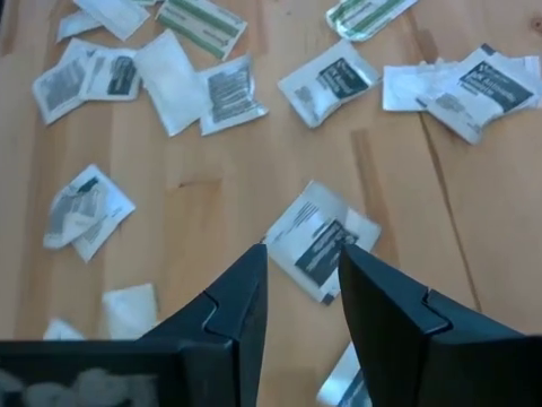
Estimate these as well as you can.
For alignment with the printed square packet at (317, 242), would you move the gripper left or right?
right

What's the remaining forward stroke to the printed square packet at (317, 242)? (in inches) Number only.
3.9

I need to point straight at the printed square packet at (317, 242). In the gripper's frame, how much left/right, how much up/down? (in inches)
right: 0.6 and down: 1.7

